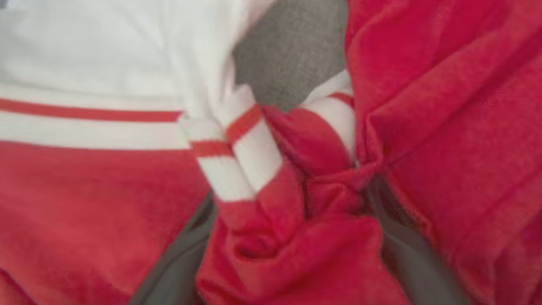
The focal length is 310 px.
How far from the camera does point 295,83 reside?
114mm

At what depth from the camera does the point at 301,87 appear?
0.114 meters

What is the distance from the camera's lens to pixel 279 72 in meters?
0.116

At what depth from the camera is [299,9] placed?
0.116 meters
